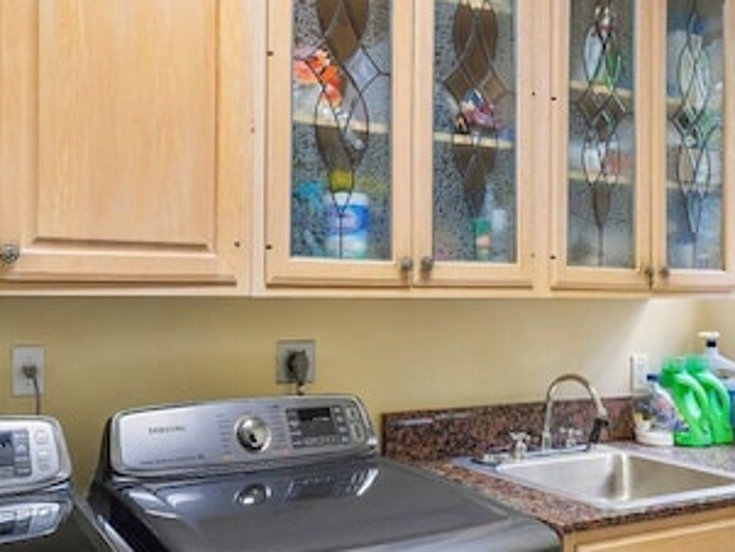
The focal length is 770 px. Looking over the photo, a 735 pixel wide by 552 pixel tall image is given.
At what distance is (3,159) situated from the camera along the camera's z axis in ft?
4.15

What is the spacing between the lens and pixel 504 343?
235cm

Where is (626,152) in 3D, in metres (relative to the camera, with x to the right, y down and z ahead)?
(0.67, -0.32, 2.19)

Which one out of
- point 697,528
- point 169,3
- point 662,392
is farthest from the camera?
point 662,392

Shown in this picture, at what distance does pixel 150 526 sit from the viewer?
1.26 m

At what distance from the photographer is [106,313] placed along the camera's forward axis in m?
1.69

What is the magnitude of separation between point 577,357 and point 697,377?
345 millimetres

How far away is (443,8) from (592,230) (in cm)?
70

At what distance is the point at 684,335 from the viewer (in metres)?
2.78

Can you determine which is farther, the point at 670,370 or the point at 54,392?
the point at 670,370

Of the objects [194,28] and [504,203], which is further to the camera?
[504,203]

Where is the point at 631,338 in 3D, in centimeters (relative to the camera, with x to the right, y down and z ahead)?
(84, 21, 265)

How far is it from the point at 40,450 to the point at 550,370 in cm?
158

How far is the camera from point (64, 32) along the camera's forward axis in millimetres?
1339

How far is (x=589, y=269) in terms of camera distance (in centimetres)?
208

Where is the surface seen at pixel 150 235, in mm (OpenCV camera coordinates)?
(-416, -77, 1426)

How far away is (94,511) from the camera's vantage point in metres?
1.39

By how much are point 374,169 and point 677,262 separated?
1019 millimetres

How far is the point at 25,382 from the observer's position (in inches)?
62.2

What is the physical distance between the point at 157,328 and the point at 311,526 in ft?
2.20

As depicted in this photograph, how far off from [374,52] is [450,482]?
0.95 metres

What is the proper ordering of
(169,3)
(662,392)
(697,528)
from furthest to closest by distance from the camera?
(662,392), (697,528), (169,3)
